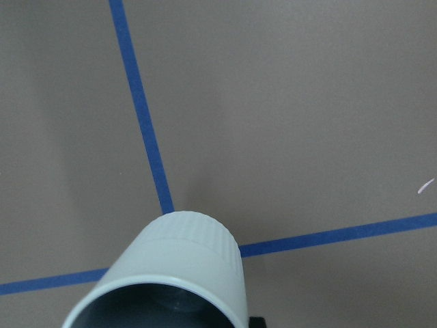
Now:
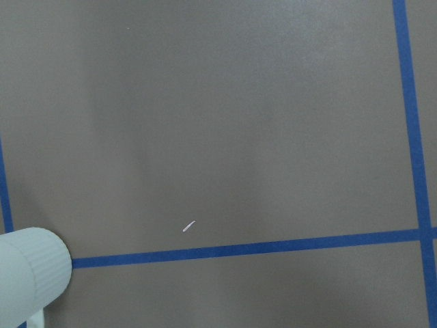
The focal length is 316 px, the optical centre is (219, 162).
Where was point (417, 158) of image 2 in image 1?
out of view
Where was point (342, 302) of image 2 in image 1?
out of view
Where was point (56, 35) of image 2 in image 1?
out of view
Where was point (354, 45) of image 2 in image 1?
out of view
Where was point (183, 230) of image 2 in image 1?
[418, 192]
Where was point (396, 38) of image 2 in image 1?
out of view
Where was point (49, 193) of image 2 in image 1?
[223, 161]
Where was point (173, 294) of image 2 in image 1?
[402, 273]
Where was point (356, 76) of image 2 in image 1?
out of view
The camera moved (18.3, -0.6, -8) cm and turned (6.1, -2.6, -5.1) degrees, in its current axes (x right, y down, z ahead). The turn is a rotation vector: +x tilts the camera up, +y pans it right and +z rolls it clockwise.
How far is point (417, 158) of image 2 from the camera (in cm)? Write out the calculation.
Match in image 1: out of view, so can't triangulate
Estimated depth ≈ 26.7 cm
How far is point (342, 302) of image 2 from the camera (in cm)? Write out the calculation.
Match in image 1: out of view, so can't triangulate
Estimated depth ≈ 27.8 cm
